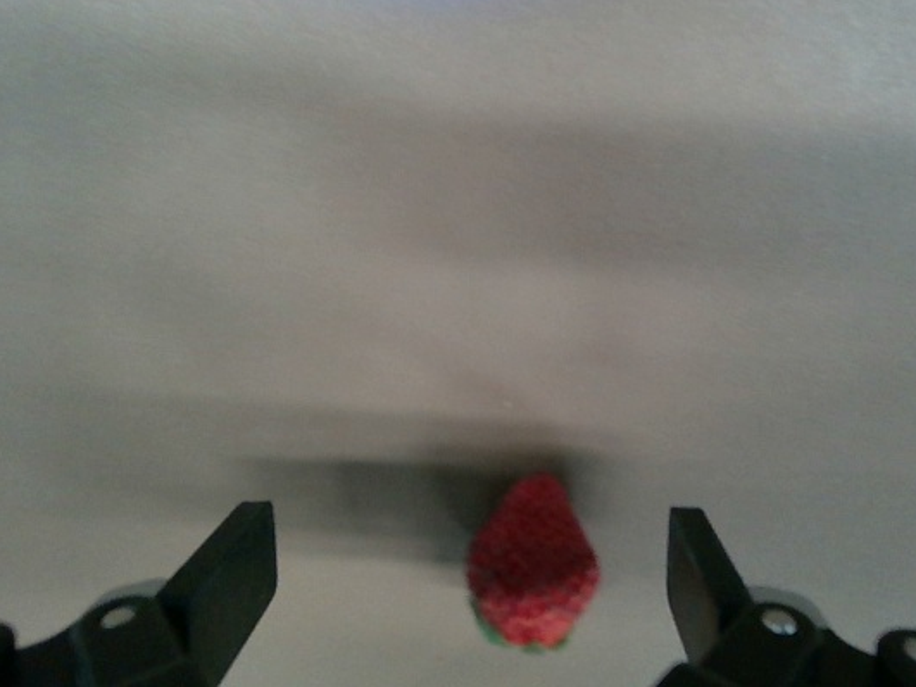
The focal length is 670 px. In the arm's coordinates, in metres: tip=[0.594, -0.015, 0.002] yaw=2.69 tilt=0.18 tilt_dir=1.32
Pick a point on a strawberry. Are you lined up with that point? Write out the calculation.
Strawberry: pixel (530, 558)
Spot straight below the gripper: (477, 518)
Gap right in the image ≈ 0.012 m
Gap up in the image ≈ 0.001 m
Image right, in the arm's axes = (cos(yaw), sin(yaw)) = (cos(2.69), sin(2.69)) = (-0.900, 0.436)
Image up, in the arm's axes = (-sin(yaw), cos(yaw)) = (-0.436, -0.900)
Move = gap right × image right + gap up × image up = 0.012 × (-0.900, 0.436) + 0.001 × (-0.436, -0.900) = (-0.011, 0.004) m
Target = tip + move = (0.594, -0.015) + (-0.011, 0.004) = (0.583, -0.011) m
Length of the move = √((-0.011)² + 0.004²) = 0.012 m
Lined up (within 0.02 m)? 0.012 < 0.02, so yes
